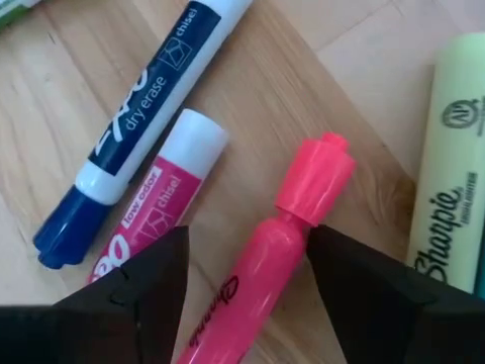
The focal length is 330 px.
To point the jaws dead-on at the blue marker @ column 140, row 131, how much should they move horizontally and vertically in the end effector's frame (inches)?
Left: 1.5 in, up: 1.4 in.
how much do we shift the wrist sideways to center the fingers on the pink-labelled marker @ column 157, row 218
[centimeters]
Left: 3.1 cm.
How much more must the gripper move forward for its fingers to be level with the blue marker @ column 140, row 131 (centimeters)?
0.9 cm.
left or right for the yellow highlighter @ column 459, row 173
Right.
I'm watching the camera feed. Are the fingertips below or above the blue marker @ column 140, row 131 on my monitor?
Below.
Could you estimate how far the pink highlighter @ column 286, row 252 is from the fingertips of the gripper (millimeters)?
16 mm.
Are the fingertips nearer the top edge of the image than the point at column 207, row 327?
Yes.
